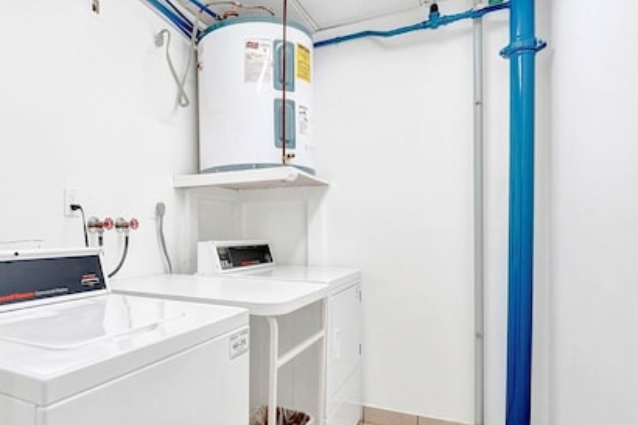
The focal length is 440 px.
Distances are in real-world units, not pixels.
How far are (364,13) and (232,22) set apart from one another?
2.67 ft

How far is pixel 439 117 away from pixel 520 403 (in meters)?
1.49

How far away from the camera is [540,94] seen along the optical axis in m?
2.33

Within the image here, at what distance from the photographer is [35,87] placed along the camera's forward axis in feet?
4.74

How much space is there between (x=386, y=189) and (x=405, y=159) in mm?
193

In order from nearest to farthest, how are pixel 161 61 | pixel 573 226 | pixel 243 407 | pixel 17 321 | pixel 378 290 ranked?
pixel 17 321
pixel 243 407
pixel 573 226
pixel 161 61
pixel 378 290

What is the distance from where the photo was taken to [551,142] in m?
2.23

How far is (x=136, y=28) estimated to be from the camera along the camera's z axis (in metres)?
1.99

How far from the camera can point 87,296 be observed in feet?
4.38

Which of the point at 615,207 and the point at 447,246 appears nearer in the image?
the point at 615,207

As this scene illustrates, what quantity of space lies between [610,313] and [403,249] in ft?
4.11

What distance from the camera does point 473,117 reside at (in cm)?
243

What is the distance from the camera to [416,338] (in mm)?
2521

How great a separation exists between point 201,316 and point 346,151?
1.77 metres

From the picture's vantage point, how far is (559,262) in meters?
2.04

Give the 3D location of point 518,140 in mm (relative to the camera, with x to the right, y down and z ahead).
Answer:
(918, -332, 2242)

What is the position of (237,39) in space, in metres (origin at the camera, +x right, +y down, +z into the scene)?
(-0.42, -0.87, 2.20)

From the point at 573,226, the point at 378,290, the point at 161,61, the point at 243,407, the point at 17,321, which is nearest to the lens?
the point at 17,321

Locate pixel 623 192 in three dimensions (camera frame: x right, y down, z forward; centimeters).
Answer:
(78, -5, 128)

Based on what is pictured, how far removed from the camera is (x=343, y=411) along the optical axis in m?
2.16

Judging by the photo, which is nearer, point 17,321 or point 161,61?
point 17,321

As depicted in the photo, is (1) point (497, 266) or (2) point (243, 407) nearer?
(2) point (243, 407)

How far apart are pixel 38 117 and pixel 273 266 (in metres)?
1.54
